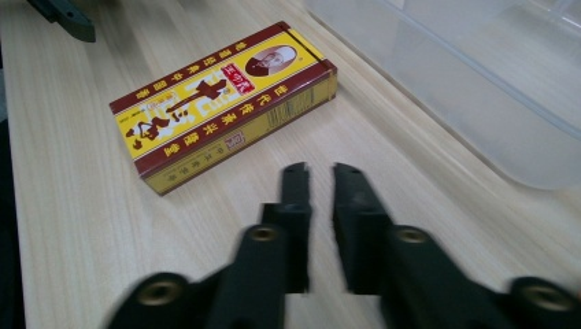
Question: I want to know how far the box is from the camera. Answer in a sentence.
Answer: The distance from the camera to the box is 0.163 metres.

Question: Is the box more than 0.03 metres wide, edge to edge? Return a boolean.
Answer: True

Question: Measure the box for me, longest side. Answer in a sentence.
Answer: The true length of the box, not its pixel size, is 0.118 metres.

